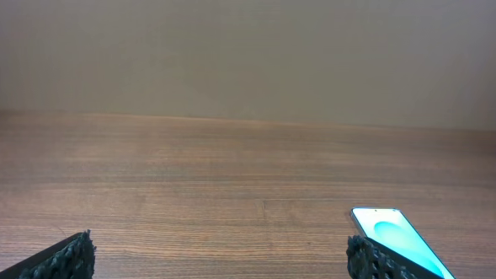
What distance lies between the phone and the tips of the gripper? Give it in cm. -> 32.8 cm, roughly.
